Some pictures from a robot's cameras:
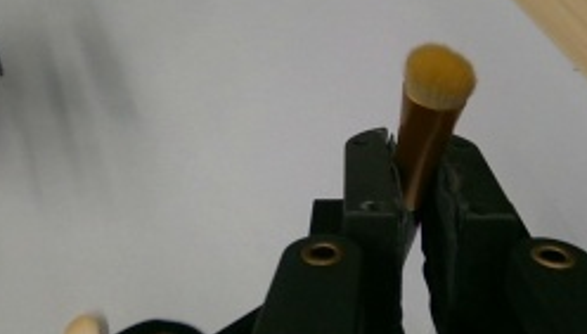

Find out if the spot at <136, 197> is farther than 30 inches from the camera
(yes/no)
No

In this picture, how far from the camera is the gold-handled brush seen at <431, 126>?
About 3.0 inches

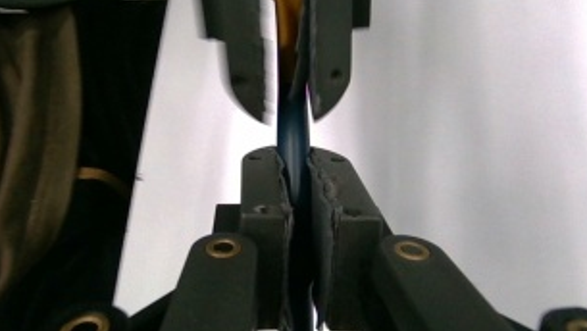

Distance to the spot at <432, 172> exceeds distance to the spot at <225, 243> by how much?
About 5.1 inches

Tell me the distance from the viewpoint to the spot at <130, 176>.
About 13.1 inches

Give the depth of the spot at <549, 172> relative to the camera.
About 7.8 inches

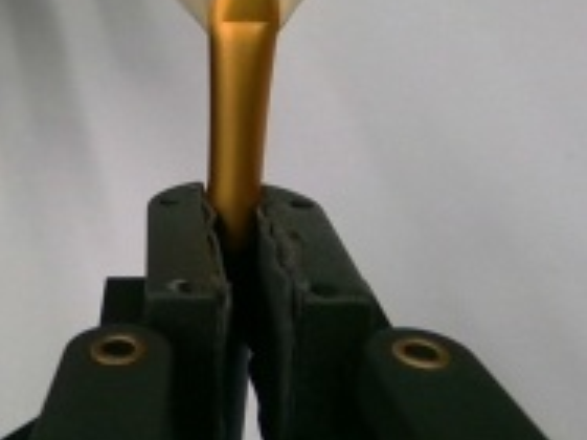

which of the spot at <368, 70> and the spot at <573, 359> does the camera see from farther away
The spot at <368, 70>

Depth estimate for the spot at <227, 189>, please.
About 3.8 inches

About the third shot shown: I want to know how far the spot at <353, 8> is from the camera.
About 12.1 inches

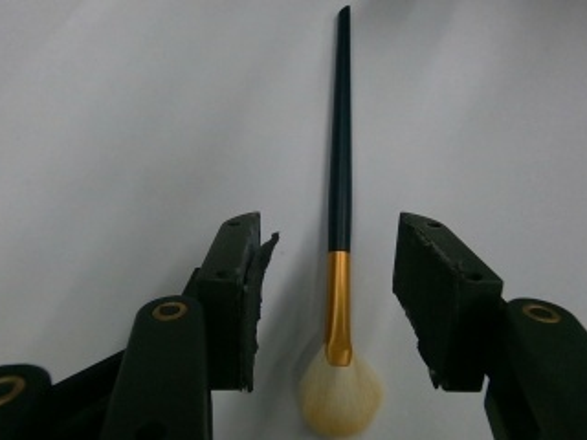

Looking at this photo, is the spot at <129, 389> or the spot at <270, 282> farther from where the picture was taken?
The spot at <270, 282>

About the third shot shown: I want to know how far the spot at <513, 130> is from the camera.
About 10.7 inches

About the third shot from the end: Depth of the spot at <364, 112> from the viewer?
About 8.2 inches

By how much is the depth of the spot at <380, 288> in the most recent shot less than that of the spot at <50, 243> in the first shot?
9.7 inches

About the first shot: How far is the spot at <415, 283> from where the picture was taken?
About 12.3 inches

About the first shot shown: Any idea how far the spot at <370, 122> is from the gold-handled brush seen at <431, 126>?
About 11.6 inches

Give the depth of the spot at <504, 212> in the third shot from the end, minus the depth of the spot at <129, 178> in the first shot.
-7.7 inches

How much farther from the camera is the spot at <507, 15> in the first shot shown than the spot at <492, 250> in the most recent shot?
9.4 inches

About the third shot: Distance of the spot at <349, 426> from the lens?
About 3.1 inches

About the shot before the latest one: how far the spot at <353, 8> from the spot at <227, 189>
About 9.1 inches

